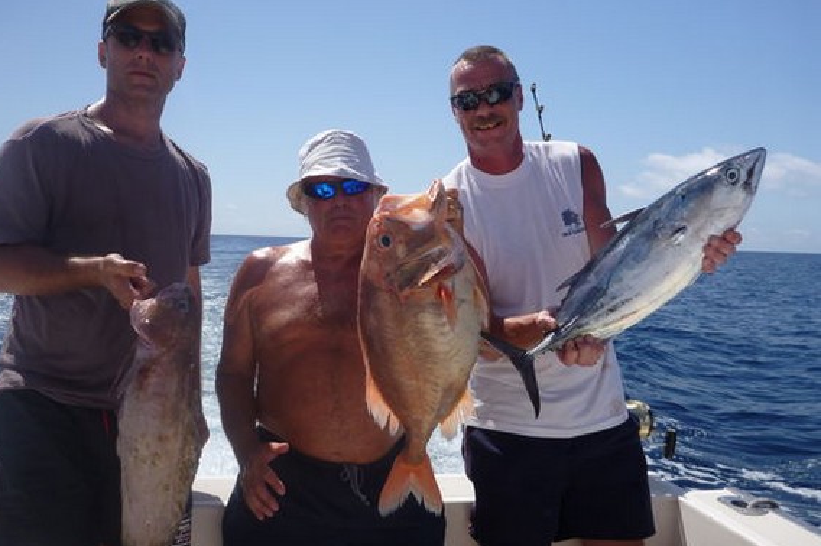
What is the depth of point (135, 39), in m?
1.532
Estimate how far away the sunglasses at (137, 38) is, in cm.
155.5
